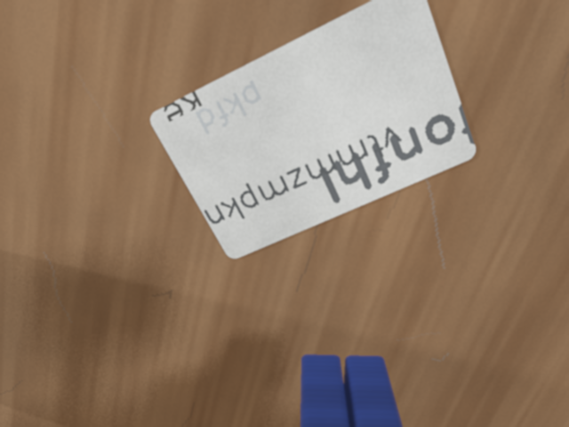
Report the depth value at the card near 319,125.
~135 mm
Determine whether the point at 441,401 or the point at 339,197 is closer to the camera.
The point at 339,197
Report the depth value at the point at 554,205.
~143 mm
